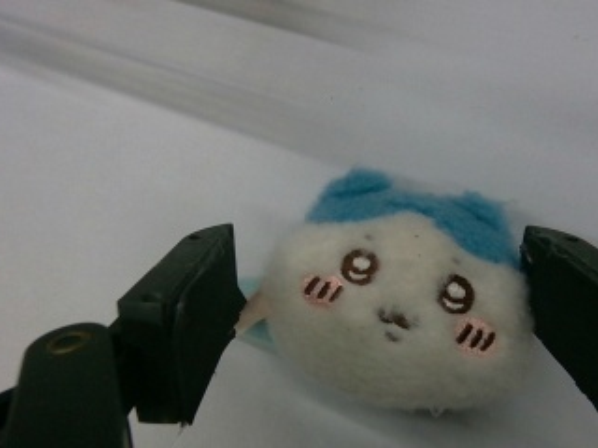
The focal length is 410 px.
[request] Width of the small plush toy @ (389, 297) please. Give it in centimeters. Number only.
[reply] 5.8
